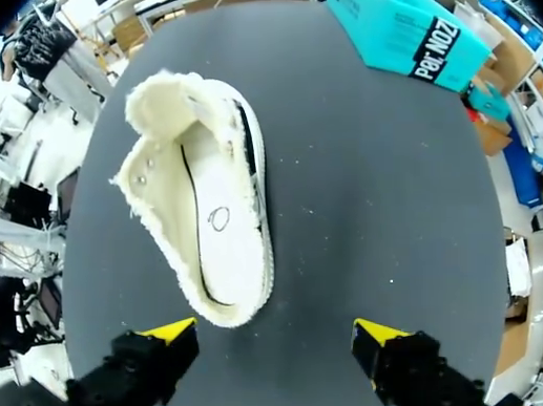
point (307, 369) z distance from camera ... 16.7 centimetres.
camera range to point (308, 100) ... 26.9 centimetres.
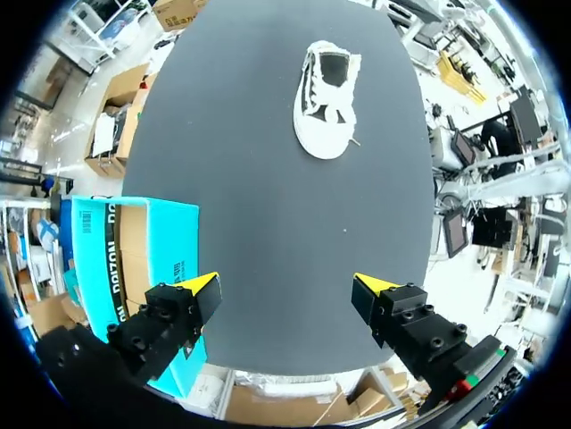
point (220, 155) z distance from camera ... 31.1 centimetres.
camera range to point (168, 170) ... 30.5 centimetres.
